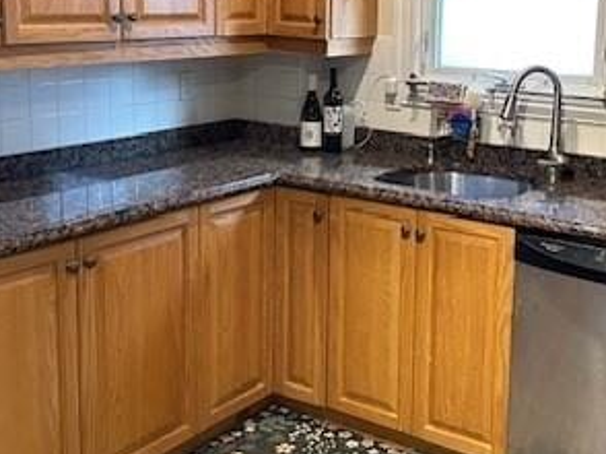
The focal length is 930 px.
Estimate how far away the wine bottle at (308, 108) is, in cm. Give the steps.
Edges: (310, 74), (310, 151)
True size ≈ 29.8 cm
Apparent size = 151 − 74 = 77 px
Depth = focal length × true size / apparent size = 930 × 29.8 / 77 = 359.9 cm
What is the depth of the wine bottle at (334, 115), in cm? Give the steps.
Edges: (332, 66), (332, 153)
True size ≈ 33.5 cm
Apparent size = 153 − 66 = 87 px
Depth = focal length × true size / apparent size = 930 × 33.5 / 87 = 358.1 cm
